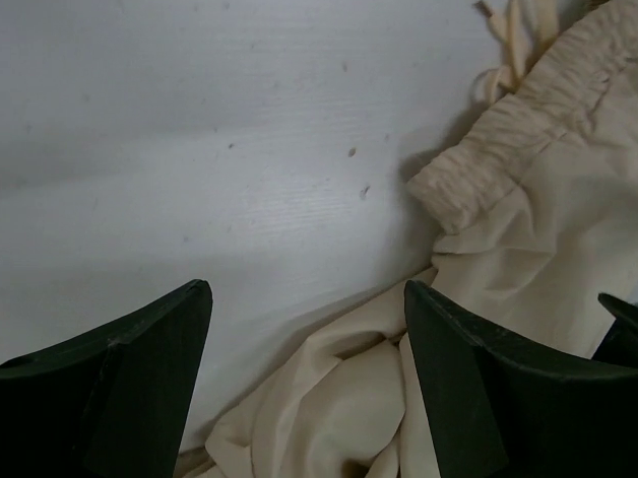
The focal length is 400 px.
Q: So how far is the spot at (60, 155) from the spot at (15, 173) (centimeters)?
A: Approximately 1.9 centimeters.
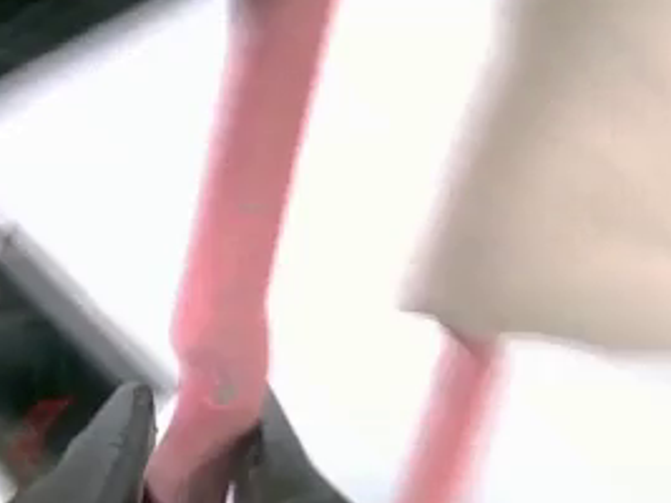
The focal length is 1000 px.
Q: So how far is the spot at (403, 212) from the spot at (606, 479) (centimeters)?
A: Approximately 13.4 centimeters.
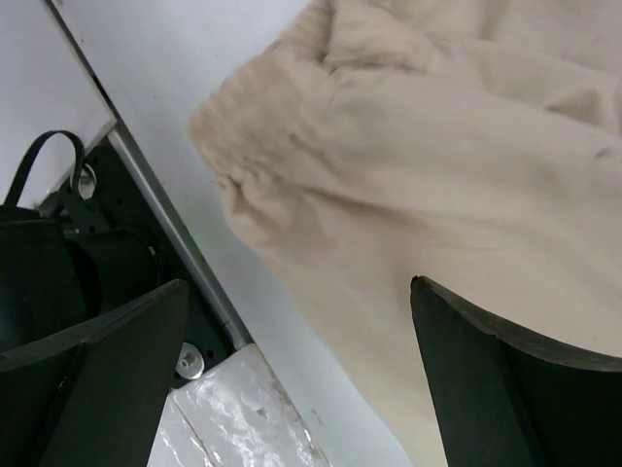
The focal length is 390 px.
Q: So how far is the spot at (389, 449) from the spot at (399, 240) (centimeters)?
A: Approximately 14.2 centimeters.
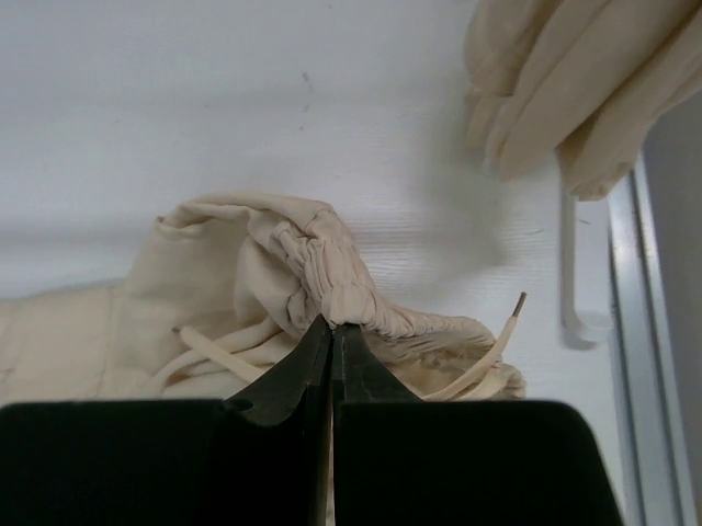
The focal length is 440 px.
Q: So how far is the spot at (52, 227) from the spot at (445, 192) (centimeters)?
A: Approximately 35.4 centimeters.
